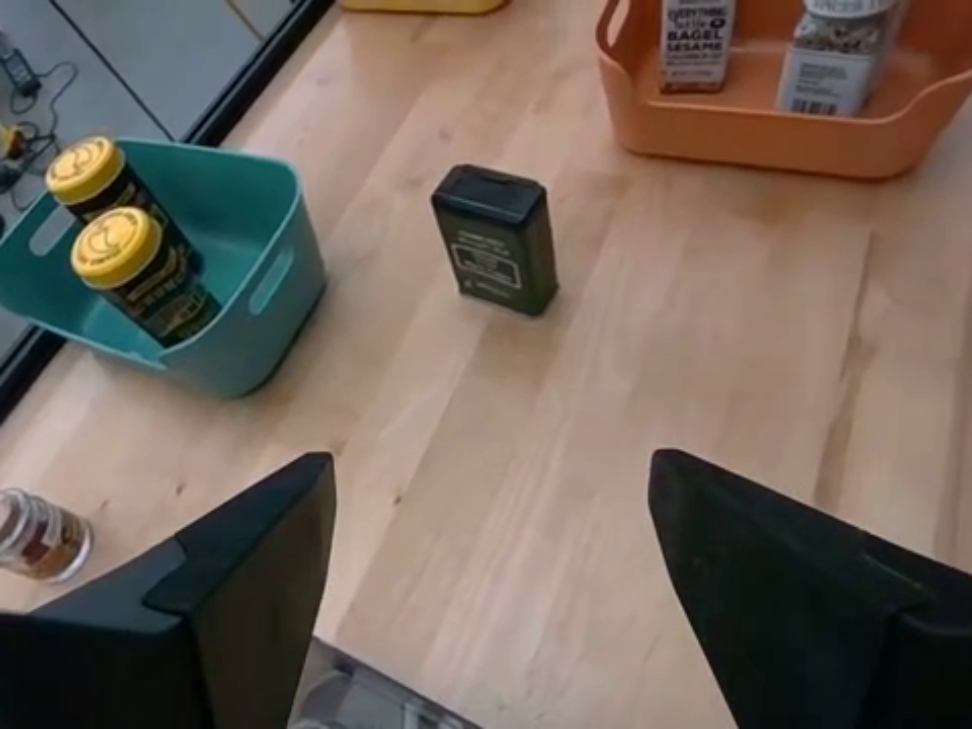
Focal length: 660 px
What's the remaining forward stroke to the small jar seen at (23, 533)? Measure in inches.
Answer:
approx. 7.9 inches
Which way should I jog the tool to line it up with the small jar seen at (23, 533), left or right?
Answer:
left
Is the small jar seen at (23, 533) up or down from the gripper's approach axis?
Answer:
down
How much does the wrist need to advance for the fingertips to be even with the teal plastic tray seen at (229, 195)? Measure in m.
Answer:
approx. 0.367 metres
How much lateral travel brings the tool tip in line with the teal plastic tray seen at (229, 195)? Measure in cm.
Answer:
14.4 centimetres left
